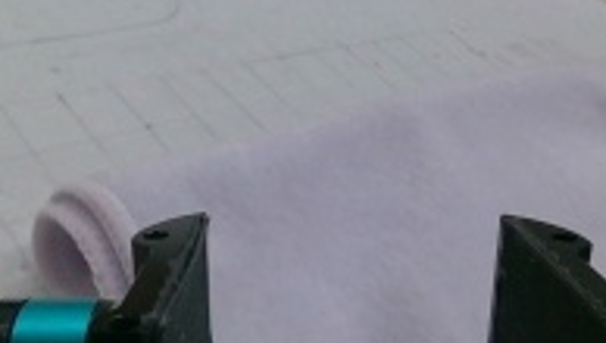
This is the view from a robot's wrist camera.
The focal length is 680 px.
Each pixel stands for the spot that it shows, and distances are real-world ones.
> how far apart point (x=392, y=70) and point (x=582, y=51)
approx. 16 cm
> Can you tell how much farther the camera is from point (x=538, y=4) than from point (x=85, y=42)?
approx. 19 cm
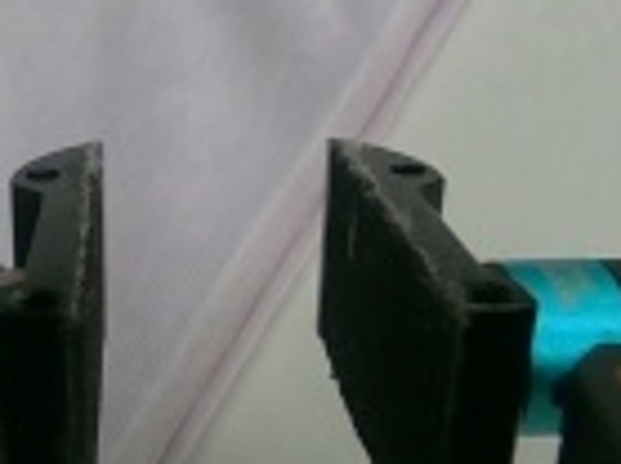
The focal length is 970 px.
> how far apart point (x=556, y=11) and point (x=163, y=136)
approx. 8 cm
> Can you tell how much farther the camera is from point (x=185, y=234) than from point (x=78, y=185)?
approx. 7 cm
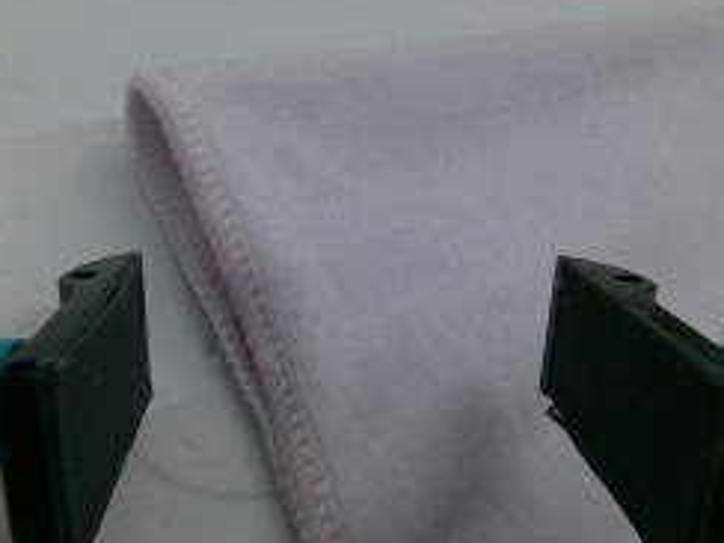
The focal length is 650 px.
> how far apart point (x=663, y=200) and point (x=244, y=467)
approx. 13 cm
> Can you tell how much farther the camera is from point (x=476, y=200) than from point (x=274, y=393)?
approx. 5 cm
